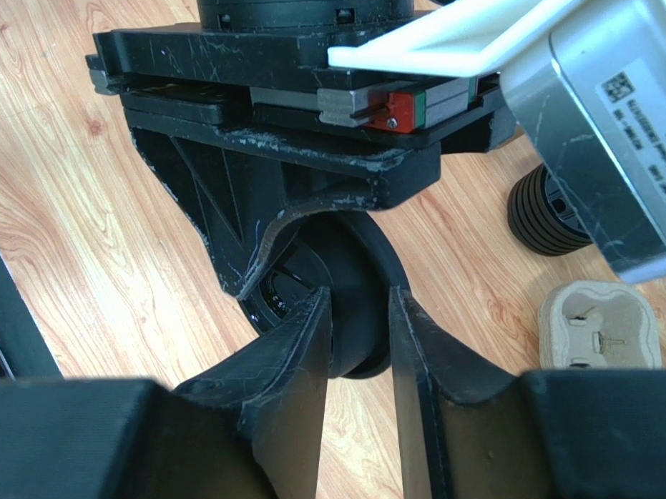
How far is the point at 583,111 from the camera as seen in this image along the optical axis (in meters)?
0.065

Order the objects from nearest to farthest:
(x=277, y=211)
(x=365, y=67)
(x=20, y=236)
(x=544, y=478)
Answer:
1. (x=544, y=478)
2. (x=365, y=67)
3. (x=277, y=211)
4. (x=20, y=236)

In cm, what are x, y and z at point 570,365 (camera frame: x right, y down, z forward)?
(22.3, 10.9, 41.9)

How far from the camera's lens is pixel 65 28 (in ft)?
1.507

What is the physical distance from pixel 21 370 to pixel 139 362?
91 mm

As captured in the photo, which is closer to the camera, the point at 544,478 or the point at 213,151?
the point at 544,478

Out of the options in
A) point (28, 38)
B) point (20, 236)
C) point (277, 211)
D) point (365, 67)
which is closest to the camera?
point (365, 67)

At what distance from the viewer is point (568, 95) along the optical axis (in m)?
0.065

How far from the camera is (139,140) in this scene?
147 millimetres

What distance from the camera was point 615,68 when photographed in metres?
0.061

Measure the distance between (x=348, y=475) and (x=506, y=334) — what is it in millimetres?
199

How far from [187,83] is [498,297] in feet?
1.293

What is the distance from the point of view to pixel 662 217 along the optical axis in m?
0.064

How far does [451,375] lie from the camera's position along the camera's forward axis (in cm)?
7.7

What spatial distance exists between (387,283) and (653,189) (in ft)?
0.317

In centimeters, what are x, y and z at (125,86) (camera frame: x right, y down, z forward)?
(-5.7, -4.5, 12.9)

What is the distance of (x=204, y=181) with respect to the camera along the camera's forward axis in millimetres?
146

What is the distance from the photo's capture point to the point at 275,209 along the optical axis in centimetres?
13.7

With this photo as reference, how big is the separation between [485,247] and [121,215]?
349 mm

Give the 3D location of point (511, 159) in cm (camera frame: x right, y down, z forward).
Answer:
(19.5, -9.8, 49.0)

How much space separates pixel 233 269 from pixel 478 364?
115mm

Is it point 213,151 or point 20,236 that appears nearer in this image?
point 213,151

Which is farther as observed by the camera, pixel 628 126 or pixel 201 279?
pixel 201 279
